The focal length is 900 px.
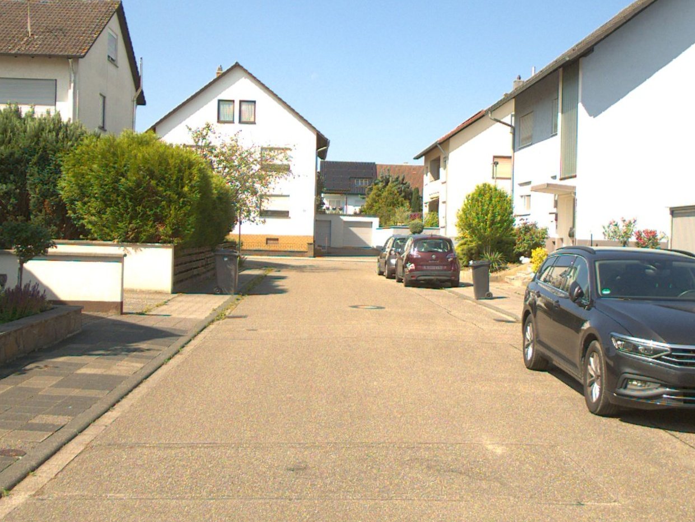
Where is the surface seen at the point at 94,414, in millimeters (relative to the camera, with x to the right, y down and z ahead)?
(-2151, 1247, 7709)

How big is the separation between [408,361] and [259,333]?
3.55m

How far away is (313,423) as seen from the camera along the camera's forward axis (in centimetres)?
746

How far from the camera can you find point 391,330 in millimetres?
14653

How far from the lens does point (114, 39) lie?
1493 inches

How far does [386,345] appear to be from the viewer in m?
12.6

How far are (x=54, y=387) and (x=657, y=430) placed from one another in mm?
5549

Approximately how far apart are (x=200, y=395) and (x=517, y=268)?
81.1 ft

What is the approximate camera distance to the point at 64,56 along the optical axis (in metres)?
31.7

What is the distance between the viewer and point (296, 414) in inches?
306

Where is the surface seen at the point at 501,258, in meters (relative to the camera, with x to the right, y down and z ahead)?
(5.92, -0.09, 34.90)

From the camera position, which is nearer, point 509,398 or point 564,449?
point 564,449

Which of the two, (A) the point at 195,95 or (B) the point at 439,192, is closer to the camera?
(A) the point at 195,95

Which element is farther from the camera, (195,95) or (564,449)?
(195,95)

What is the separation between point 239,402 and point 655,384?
3663mm

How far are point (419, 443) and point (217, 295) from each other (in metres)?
15.8

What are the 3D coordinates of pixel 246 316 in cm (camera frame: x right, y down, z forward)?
(-194, 101, 1739)

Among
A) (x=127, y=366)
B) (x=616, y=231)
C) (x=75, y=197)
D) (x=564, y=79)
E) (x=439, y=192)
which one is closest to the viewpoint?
(x=127, y=366)

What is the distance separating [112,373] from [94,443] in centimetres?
302

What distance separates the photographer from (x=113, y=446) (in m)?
6.59

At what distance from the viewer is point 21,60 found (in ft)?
106

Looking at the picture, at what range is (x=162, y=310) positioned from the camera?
1769cm

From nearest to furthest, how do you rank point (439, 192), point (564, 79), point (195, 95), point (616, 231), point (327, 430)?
point (327, 430) → point (616, 231) → point (564, 79) → point (195, 95) → point (439, 192)
